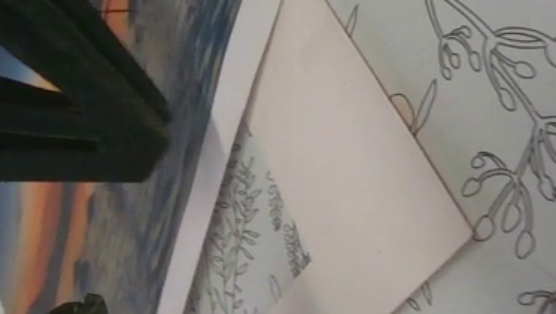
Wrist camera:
- What's the camera depth reading for the spot at 362,216? In cm, please.
= 15.5
- Identify the one closer to the camera: the spot at 416,223 or the spot at 184,15.
= spot at 416,223
- Which of the two, the spot at 179,90 or the spot at 106,0, is further from the camera?
= spot at 106,0
- What distance is there between the spot at 184,15 and the spot at 416,223? In cm, please.
= 11.3
- quick q: the spot at 198,235 under 15 cm from the cam? Reply YES or NO.
= NO.
